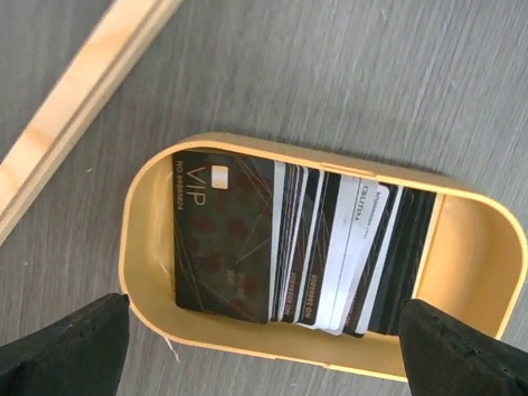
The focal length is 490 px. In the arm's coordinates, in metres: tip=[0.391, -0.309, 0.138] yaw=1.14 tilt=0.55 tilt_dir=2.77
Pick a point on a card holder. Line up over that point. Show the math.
Card holder: pixel (473, 265)
Where the gripper would land: (273, 218)
Gap right in the image: about 0.107 m
Gap up in the image: about -0.032 m
Image right, in the arm's axes = (cos(yaw), sin(yaw)) = (cos(1.14), sin(1.14)) = (0.418, 0.909)
Image up, in the arm's axes = (-sin(yaw), cos(yaw)) = (-0.909, 0.418)
Move = gap right * image right + gap up * image up = 0.107 * (0.418, 0.909) + (-0.032) * (-0.909, 0.418) = (0.074, 0.084) m
Target = tip + move = (0.391, -0.309) + (0.074, 0.084) = (0.465, -0.225) m
Length of the move = sqrt(0.074^2 + 0.084^2) = 0.112 m
Already lined up (within 0.02 m)? 0.112 >= 0.02, so no
